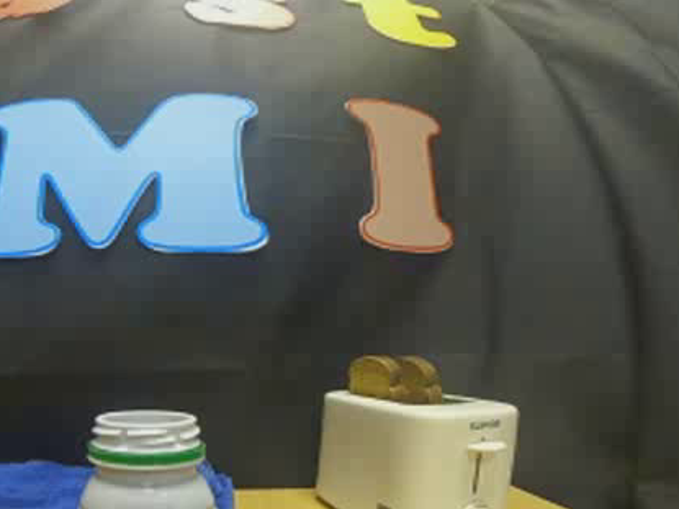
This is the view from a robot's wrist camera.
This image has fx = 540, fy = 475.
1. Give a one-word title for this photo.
Toast
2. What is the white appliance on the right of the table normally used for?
Browning slices of bread
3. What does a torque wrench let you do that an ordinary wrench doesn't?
It lets you tighten a bolt to a specific, measured torque.
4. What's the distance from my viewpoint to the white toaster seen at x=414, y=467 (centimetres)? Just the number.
39.1
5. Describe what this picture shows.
A white toaster with bread sticking out of the top and an open white container with a green ring stand in front of a dark backdrop decorated with large colorful letters.
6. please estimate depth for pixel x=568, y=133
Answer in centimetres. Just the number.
85.5
